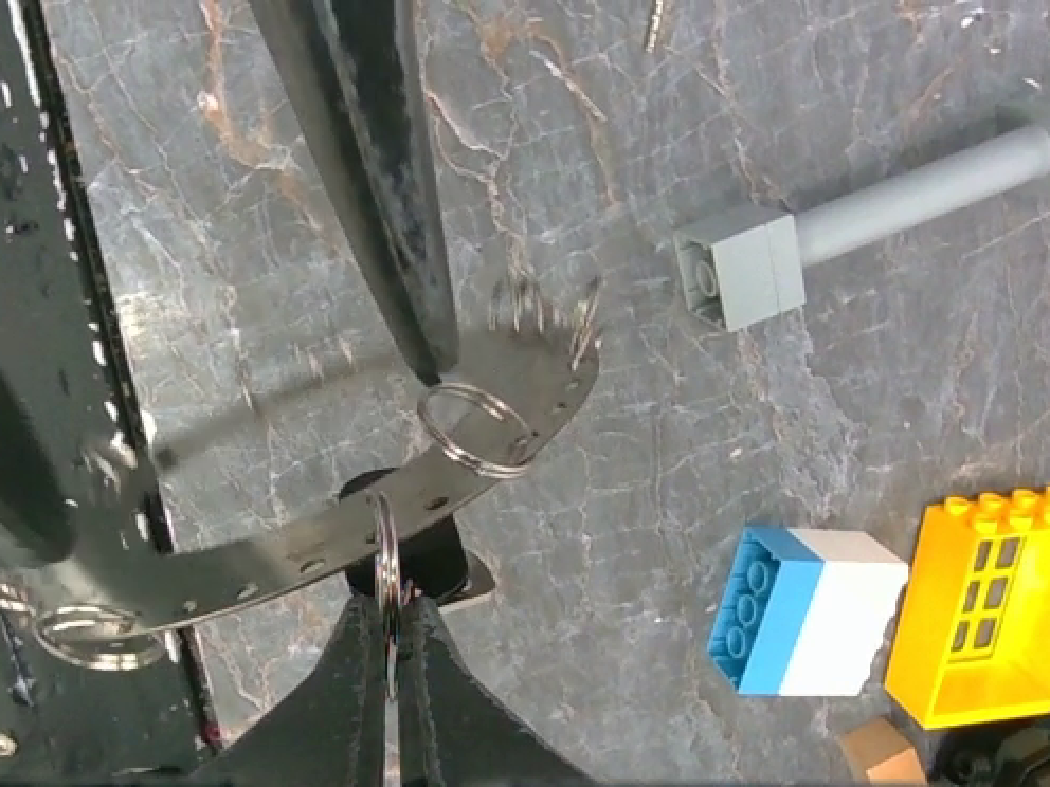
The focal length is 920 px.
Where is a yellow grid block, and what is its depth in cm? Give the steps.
Pixel: (1010, 555)
Endpoints: (970, 721), (1027, 492)
Size in pixels = √((1027 - 970)² + (721 - 492)²) = 236 px
Actual size ≈ 10.5 cm
Distance = focal length · actual size / size in pixels = 920 · 10.5 / 236 = 40.9 cm
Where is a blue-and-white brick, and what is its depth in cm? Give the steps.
Pixel: (809, 601)
Endpoints: (781, 694), (832, 532)
Size in pixels = √((832 - 781)² + (694 - 532)²) = 170 px
Actual size ≈ 7.0 cm
Distance = focal length · actual size / size in pixels = 920 · 7.0 / 170 = 37.9 cm
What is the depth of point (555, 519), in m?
0.366
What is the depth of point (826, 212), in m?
0.307
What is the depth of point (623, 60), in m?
0.296
